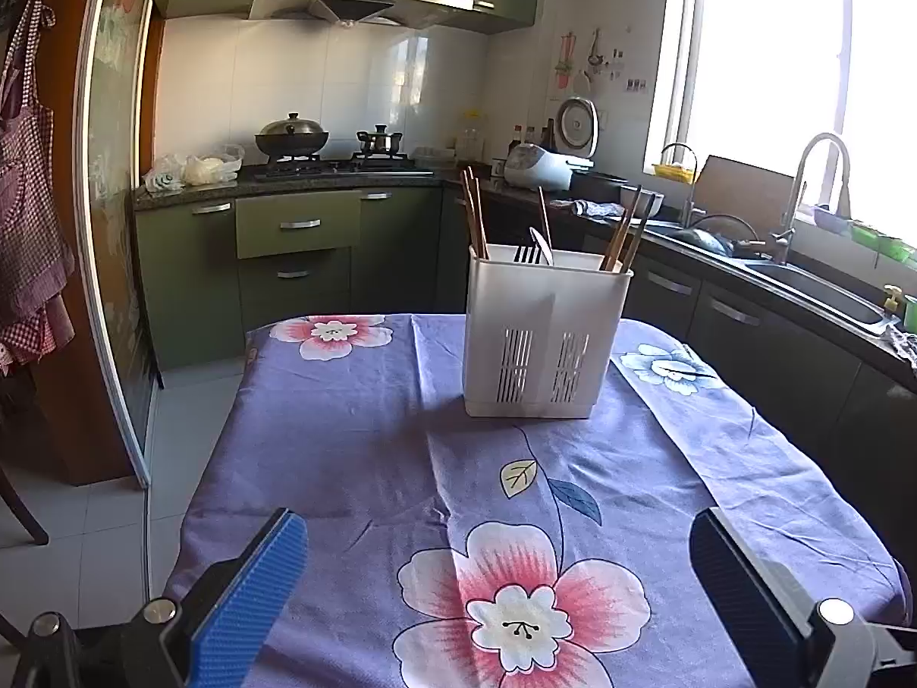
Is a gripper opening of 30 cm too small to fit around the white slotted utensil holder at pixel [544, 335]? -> no
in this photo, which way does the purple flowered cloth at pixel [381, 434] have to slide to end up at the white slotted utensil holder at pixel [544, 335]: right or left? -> right
